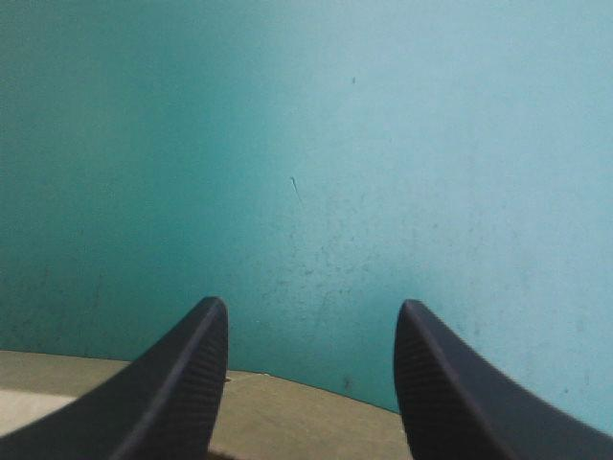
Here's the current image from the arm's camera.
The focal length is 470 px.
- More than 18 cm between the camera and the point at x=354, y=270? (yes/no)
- yes
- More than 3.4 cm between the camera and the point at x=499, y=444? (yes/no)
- yes
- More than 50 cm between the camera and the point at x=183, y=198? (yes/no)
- no
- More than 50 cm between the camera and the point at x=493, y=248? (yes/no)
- no
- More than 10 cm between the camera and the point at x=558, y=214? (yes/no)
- yes
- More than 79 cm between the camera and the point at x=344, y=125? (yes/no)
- no
